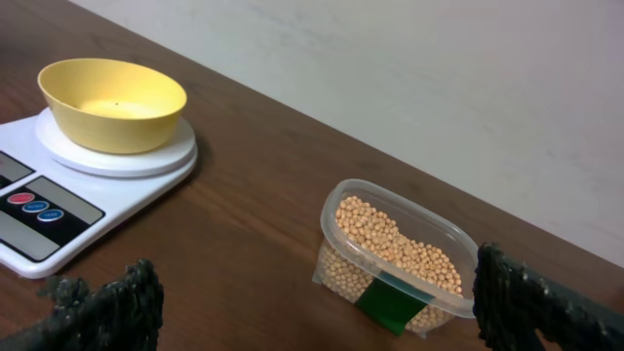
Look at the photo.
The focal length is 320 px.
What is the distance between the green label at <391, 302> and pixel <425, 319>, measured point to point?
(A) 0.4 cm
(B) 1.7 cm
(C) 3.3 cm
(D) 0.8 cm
C
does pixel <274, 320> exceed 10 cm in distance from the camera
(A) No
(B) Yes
B
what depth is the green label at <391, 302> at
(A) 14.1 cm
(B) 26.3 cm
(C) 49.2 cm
B
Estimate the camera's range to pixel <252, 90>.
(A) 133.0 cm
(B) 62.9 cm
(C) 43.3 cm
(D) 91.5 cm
B
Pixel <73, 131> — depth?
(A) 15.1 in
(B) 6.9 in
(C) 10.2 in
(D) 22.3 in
C
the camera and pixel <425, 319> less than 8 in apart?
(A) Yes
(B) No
B
